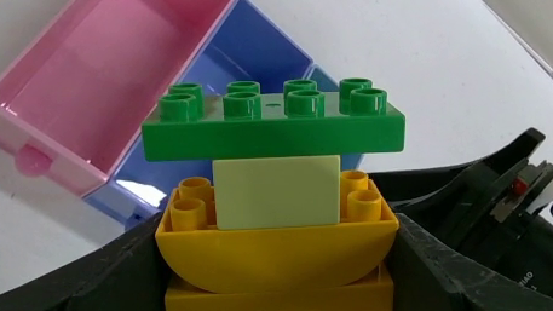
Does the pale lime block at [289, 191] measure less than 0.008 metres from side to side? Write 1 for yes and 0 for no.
0
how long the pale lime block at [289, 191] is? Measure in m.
0.031 metres
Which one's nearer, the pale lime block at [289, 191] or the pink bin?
the pale lime block
